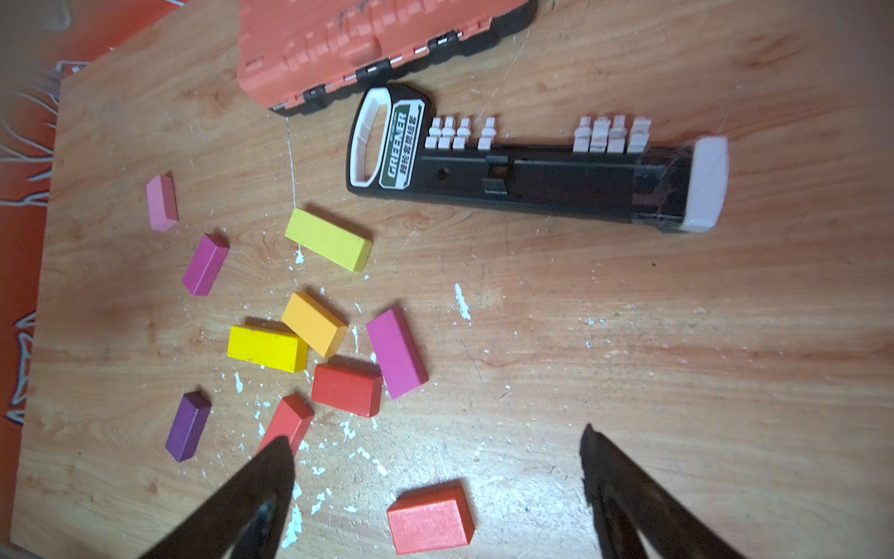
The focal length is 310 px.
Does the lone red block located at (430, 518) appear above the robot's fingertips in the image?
no
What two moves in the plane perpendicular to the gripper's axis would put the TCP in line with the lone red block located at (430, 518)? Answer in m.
left: 0.007, down: 0.157
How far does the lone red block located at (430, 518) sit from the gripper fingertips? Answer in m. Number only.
0.169
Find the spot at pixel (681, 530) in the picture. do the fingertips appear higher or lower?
higher
